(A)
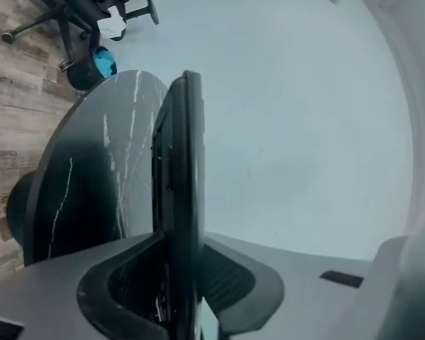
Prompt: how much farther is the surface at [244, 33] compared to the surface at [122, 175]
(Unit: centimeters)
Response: 55.2

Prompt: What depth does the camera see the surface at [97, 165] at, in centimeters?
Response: 12.2

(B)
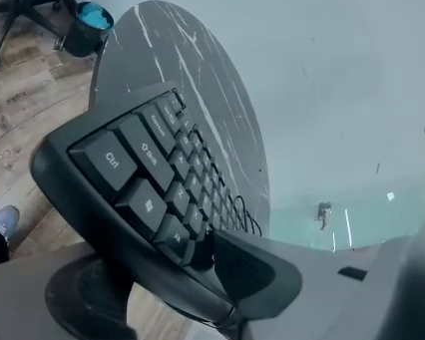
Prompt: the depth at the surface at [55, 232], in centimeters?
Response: 40.7

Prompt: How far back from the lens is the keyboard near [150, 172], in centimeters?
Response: 6.7

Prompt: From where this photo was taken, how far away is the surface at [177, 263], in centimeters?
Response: 6.4

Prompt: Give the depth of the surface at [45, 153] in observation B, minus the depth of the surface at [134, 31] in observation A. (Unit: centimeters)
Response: -66.6

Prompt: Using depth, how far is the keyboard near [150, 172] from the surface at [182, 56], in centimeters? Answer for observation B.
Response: 22.6

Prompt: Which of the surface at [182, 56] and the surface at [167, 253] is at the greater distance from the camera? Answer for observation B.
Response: surface at [182, 56]

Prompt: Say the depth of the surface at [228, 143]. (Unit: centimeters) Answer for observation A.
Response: 79.5

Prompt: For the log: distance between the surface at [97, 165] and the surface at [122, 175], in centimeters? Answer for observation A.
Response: 4.3

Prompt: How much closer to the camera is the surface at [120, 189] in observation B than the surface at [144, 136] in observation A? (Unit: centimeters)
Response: 17.9

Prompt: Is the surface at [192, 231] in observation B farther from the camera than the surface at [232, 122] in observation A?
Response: No

